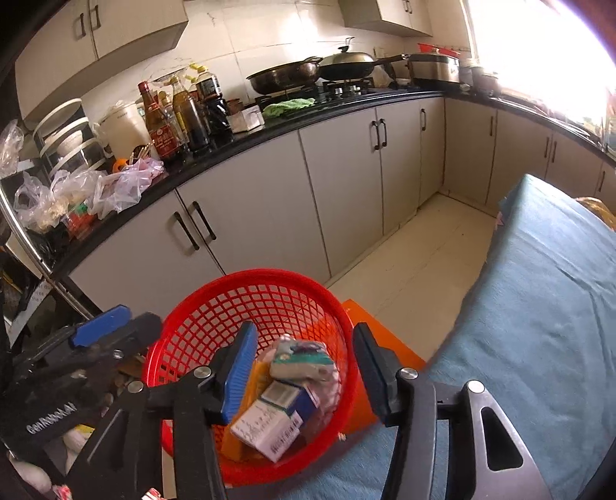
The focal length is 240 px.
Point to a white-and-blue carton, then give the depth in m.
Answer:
(277, 419), 0.157 m

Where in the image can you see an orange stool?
[386, 342]

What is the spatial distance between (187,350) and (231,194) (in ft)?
1.56

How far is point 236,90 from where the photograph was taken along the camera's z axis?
2.833 feet

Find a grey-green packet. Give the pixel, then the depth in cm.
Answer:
[300,362], 19.1 cm

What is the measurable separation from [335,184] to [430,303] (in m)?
0.65

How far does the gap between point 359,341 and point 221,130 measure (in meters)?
0.78

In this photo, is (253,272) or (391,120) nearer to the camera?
(253,272)

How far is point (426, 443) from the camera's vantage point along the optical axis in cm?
4.4

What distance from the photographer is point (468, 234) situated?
115.1 centimetres

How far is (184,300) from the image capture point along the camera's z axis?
0.24 meters

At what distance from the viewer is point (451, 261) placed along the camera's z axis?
41.69 inches

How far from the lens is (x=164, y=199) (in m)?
0.50

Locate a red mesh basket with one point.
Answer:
(216, 308)

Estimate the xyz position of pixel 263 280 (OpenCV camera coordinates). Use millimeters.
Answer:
(-43, 15, 246)

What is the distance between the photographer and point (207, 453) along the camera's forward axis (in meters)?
0.04

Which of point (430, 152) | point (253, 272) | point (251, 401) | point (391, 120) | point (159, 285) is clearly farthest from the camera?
point (430, 152)

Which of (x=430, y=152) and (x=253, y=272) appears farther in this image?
(x=430, y=152)

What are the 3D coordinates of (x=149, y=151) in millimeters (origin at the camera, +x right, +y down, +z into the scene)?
(-423, -313, 493)

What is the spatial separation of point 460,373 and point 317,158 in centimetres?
73.7

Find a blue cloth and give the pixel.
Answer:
(539,308)

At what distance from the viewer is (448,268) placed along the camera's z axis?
1.03 meters
